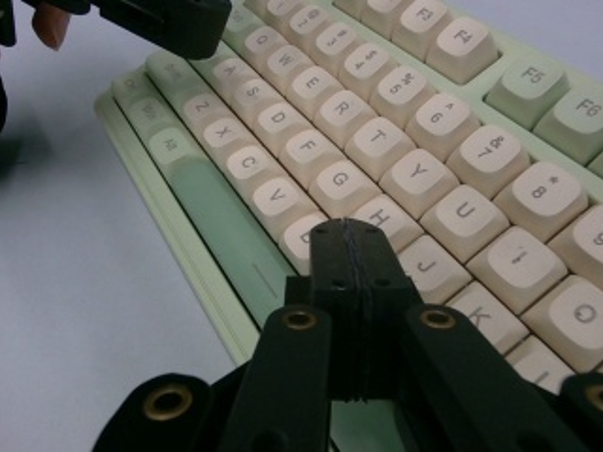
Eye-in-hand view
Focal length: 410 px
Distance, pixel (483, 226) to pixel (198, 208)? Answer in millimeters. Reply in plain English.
The distance of pixel (483, 226) from pixel (198, 208) is about 90 millimetres.
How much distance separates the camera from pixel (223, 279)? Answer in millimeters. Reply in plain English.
The distance from the camera to pixel (223, 279) is 129 millimetres.
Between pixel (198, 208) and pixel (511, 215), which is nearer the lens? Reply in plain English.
Comparing how far pixel (511, 215) and pixel (198, 208) are from the camera, the nearer is pixel (511, 215).
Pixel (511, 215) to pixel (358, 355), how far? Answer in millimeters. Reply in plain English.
The straight-line distance between pixel (511, 215) and pixel (358, 355) is 68 millimetres.
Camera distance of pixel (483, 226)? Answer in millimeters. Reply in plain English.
Looking through the camera, pixel (483, 226) is about 110 millimetres away.
